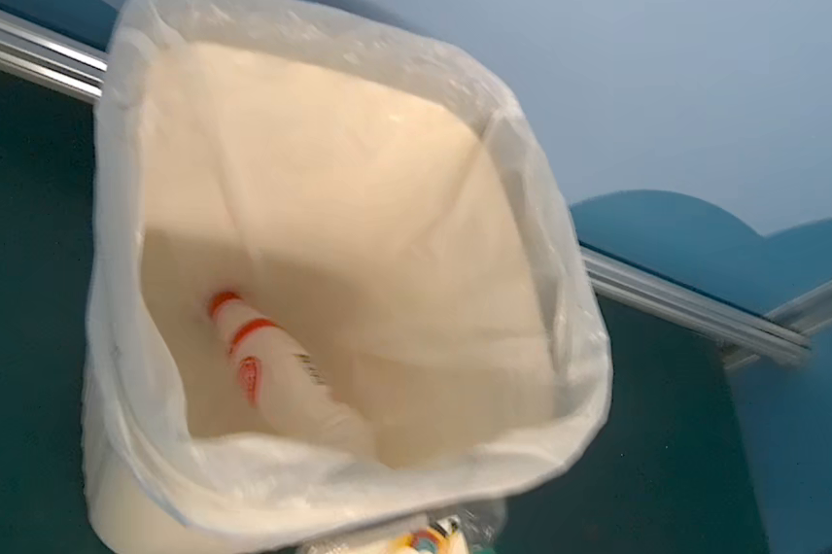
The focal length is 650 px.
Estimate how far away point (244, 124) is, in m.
0.376
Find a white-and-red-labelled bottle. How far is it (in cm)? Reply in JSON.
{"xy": [281, 381], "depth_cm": 45.4}
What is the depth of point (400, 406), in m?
0.461
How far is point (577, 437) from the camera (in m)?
0.325
